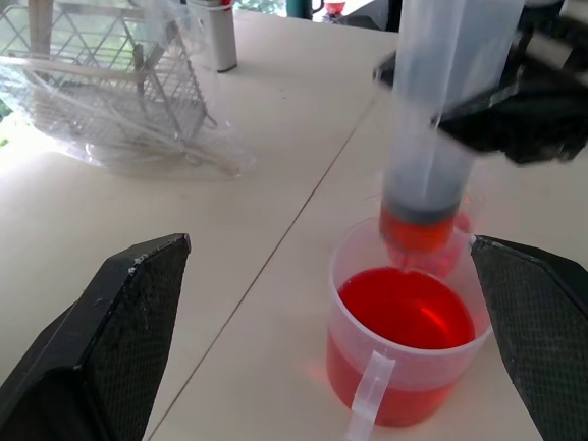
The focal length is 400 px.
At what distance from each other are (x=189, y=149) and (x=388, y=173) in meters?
0.29

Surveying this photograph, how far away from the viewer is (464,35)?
0.413 feet

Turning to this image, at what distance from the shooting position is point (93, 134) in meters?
0.41

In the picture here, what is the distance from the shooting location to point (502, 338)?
0.09 m

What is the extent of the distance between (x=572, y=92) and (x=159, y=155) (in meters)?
0.37

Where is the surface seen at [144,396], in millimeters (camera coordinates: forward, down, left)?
(71, 31, 27)

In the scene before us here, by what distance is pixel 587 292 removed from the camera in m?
0.07

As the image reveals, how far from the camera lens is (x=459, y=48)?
0.424ft

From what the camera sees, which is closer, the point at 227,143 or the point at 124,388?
the point at 124,388

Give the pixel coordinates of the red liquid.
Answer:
[407,309]

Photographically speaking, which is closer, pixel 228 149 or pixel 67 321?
pixel 67 321

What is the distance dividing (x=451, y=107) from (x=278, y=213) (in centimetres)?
26.8

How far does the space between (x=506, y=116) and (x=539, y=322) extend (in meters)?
0.09

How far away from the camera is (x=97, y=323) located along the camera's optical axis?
0.06m

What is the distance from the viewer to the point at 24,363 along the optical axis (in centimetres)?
5.7

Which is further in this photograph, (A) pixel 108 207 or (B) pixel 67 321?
(A) pixel 108 207

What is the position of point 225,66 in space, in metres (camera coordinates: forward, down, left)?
(0.609, -0.233, 0.104)

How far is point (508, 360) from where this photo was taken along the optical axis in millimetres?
84
